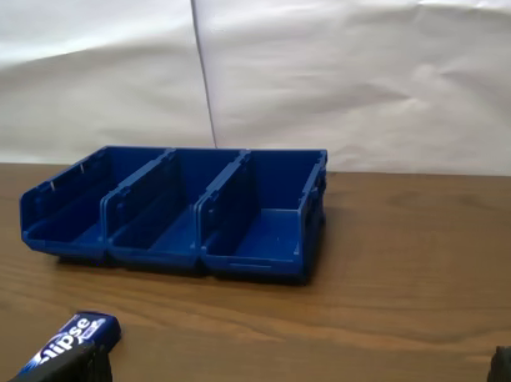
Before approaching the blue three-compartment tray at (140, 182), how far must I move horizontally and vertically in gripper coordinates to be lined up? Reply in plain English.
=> Aligning the claw with the blue three-compartment tray at (140, 182) in the end effector's frame takes 0.180 metres to the left and 0.095 metres down.
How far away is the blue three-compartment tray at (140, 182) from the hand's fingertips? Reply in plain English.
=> The blue three-compartment tray at (140, 182) lies roughly 0.385 metres from the fingertips.
